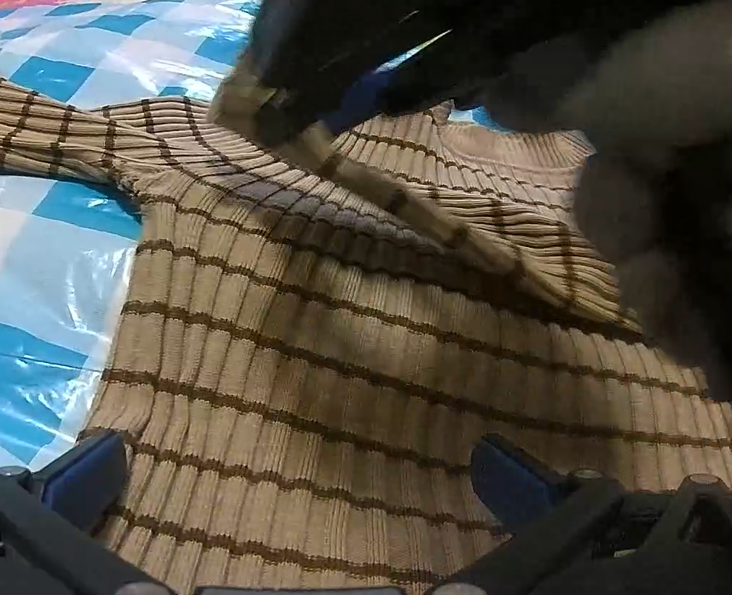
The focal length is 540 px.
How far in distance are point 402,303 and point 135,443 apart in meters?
0.116

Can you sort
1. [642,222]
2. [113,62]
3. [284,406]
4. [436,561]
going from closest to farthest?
[642,222] < [436,561] < [284,406] < [113,62]

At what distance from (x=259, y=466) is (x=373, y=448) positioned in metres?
0.039

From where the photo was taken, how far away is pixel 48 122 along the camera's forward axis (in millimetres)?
227

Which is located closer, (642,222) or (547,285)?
(642,222)

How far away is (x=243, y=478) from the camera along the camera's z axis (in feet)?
0.504

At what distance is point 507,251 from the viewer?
22.9 cm

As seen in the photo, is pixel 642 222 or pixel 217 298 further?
pixel 217 298

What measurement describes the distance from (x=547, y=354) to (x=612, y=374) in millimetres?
33

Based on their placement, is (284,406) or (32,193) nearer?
(284,406)

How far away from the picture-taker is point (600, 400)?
0.208 m

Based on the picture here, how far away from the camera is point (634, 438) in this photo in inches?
7.88

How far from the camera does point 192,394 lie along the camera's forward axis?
0.568ft

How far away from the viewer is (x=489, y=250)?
225 millimetres

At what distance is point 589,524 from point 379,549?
0.084 metres

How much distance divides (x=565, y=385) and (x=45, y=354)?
0.202 meters

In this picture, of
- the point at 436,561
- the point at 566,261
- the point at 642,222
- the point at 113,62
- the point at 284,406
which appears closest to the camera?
the point at 642,222

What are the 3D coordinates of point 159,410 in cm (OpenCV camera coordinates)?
(-6.7, 3.7, 16.5)

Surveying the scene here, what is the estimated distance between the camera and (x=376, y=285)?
8.64 inches

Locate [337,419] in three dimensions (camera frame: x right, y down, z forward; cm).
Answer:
(-0.9, 4.1, 18.0)

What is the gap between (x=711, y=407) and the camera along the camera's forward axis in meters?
0.218

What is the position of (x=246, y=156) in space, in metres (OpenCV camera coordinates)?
(-0.061, -0.074, 0.272)
